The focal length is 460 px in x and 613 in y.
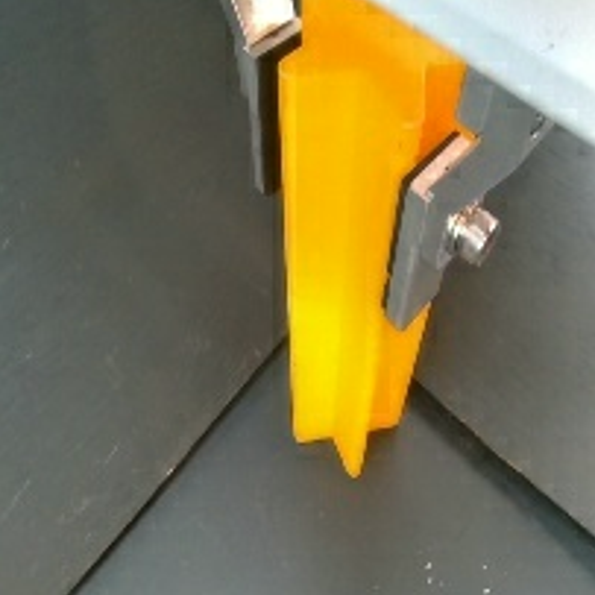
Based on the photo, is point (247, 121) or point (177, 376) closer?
point (177, 376)

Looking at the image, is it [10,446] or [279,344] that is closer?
[10,446]

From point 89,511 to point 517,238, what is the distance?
211 mm

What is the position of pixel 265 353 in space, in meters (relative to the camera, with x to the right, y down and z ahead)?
(-0.017, 0.022, 0.243)

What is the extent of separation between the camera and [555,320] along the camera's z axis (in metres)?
0.199

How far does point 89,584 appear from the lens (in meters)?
0.197

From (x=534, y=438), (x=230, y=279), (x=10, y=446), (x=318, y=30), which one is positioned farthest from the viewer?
(x=230, y=279)

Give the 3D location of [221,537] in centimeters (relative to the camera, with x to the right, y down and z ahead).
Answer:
(-3.5, 8.2, 20.6)

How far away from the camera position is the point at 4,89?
0.597 ft

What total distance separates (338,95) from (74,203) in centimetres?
12.2

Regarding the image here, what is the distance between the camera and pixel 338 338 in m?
0.182

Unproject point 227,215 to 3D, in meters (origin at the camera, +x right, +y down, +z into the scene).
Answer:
(-0.035, -0.030, 0.231)

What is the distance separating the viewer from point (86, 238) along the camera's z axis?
0.645 ft

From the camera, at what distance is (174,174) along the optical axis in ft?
0.713

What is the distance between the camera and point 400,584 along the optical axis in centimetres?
19.3

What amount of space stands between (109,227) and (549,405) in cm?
20.2

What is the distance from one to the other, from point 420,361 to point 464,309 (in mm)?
29

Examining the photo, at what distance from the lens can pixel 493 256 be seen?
0.213 m

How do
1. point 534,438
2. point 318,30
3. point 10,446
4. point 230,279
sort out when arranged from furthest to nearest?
point 230,279, point 534,438, point 10,446, point 318,30

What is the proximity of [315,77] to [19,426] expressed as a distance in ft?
0.499

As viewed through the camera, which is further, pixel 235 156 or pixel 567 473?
pixel 235 156

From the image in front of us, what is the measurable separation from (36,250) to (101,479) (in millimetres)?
77

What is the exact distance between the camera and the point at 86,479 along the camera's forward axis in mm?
195
